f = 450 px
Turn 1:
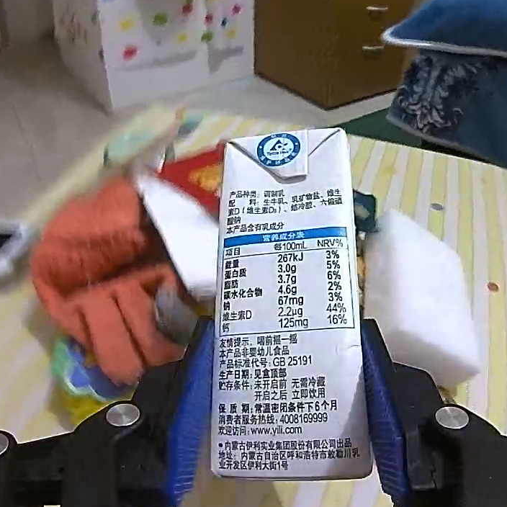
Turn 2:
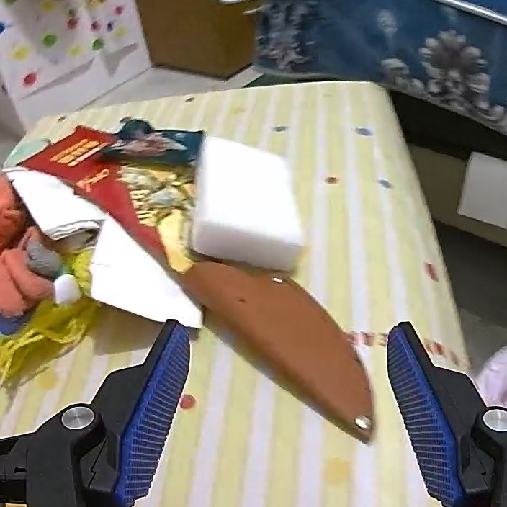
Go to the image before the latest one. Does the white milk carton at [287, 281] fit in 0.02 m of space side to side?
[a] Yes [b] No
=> [b]
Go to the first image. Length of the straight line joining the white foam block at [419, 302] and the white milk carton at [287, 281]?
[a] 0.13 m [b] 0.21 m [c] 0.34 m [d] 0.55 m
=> [a]
